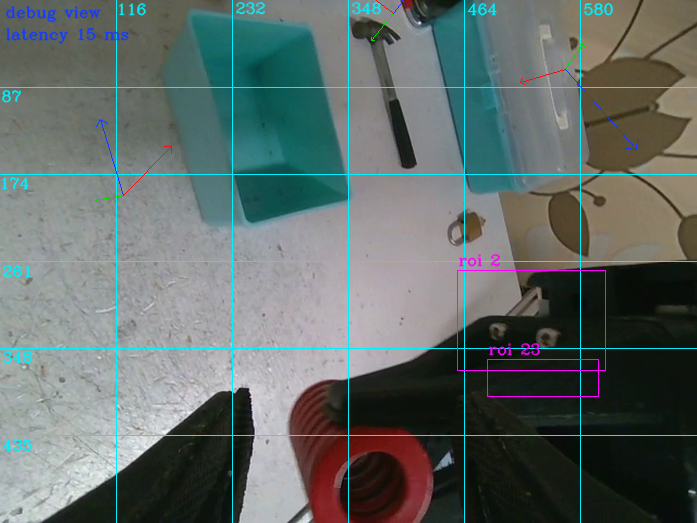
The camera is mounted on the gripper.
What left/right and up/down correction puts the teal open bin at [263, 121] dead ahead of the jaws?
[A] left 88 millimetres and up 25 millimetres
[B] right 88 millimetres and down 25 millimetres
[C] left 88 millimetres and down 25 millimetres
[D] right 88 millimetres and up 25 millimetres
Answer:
[A]
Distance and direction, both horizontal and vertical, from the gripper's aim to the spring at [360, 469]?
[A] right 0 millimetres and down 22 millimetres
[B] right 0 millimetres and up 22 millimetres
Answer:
[A]
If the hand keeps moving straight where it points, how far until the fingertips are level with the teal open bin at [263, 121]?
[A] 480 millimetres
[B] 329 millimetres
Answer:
[B]
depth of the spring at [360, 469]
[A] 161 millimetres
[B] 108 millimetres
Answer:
[B]
